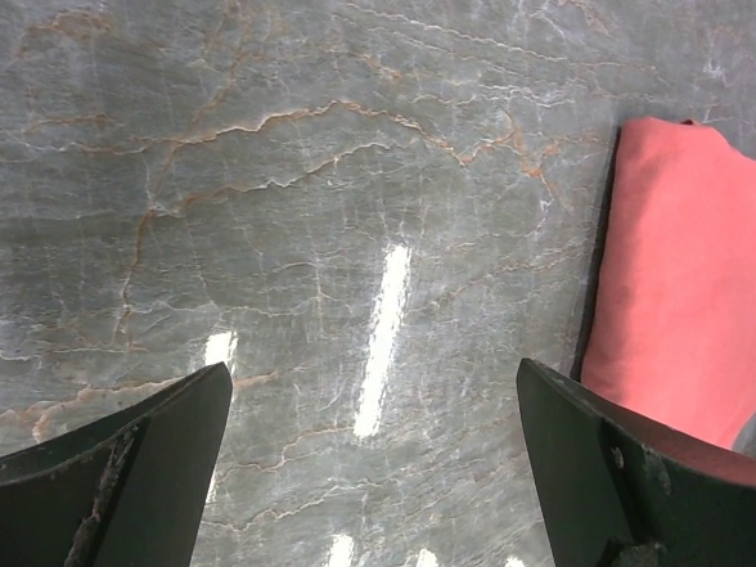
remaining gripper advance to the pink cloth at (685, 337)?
The pink cloth at (685, 337): 11.3 cm.

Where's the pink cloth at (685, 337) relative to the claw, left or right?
I'm going with right.

